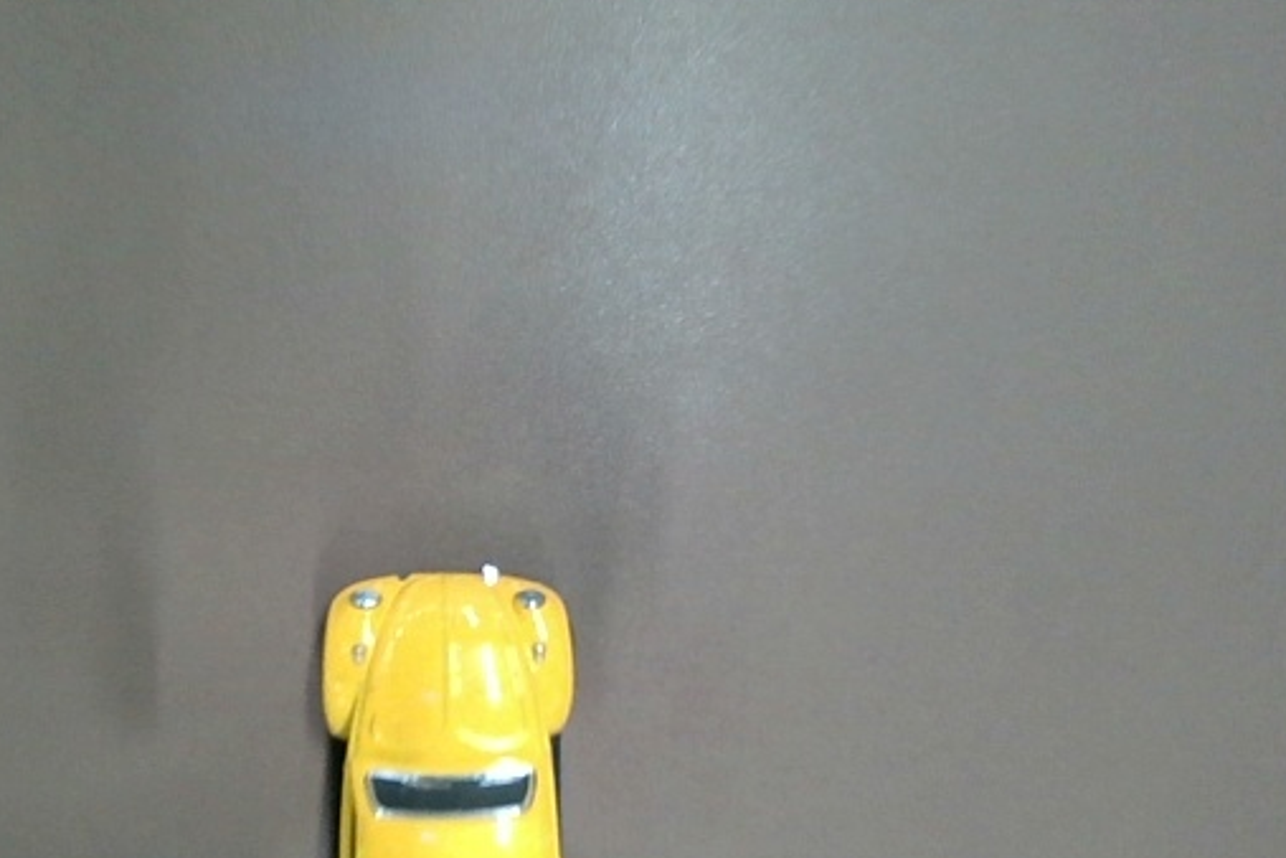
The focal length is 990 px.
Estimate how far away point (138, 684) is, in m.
0.193
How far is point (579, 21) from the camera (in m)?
0.195
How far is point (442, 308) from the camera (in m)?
0.195
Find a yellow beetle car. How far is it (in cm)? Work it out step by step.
Location: (447, 666)
Opposite edges: (341, 841), (559, 841)
Apparent span = 559 - 341 = 218 px
Real span ≈ 3.9 cm
Depth = focal length * real span / apparent span = 990 * 3.9 / 218 = 17.7 cm
